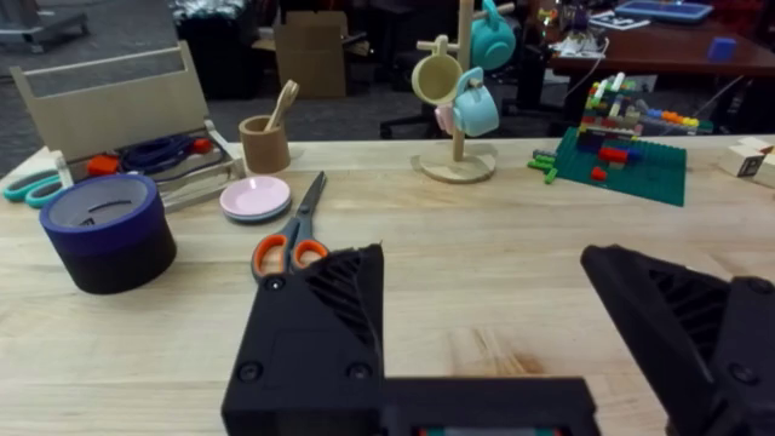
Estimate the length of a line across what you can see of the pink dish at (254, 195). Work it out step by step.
Real span ≈ 7.9 cm
Edge pixels: (220, 195), (288, 195)
Apparent span = 288 - 220 = 68 px
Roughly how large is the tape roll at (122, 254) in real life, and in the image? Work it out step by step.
Real span ≈ 11.7 cm
Edge pixels: (86, 181), (138, 285)
Apparent span = √((138 - 86)² + (285 - 181)²) = 116 px
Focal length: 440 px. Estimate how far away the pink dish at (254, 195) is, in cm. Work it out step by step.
Distance from the camera = focal length × real span / apparent span = 440 × 7.9 / 68 = 51.1 cm
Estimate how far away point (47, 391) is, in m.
0.328
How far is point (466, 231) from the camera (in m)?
0.482
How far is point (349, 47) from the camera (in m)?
3.306
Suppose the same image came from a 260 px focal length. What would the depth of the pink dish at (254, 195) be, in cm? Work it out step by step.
Distance from the camera = focal length × real span / apparent span = 260 × 7.9 / 68 = 30.2 cm
